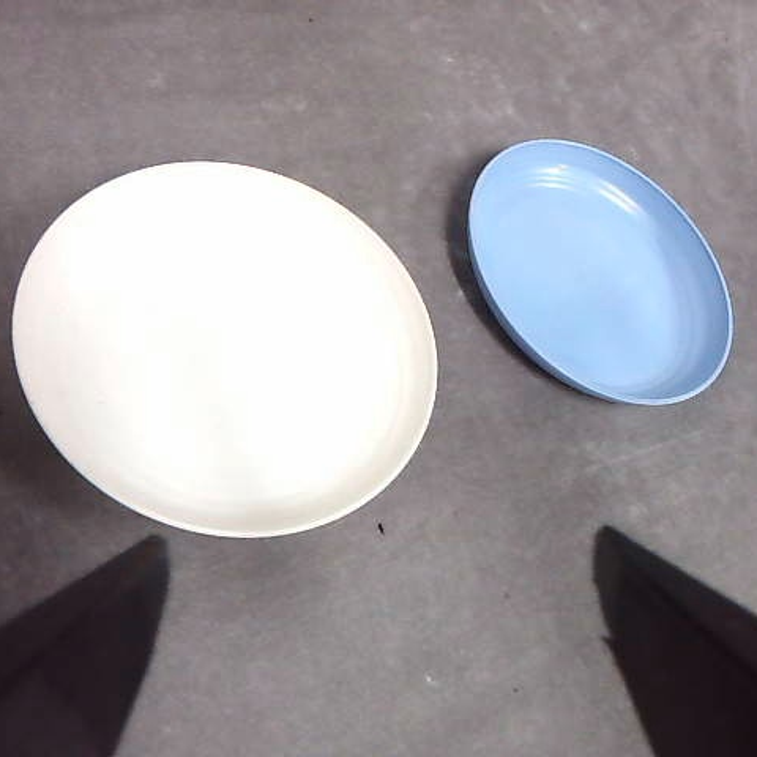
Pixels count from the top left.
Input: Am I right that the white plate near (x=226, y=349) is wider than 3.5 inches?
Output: yes
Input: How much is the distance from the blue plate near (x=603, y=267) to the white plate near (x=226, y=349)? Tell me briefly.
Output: My estimate is 10.9 inches.
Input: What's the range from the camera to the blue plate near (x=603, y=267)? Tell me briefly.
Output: About 19.8 inches from the camera.
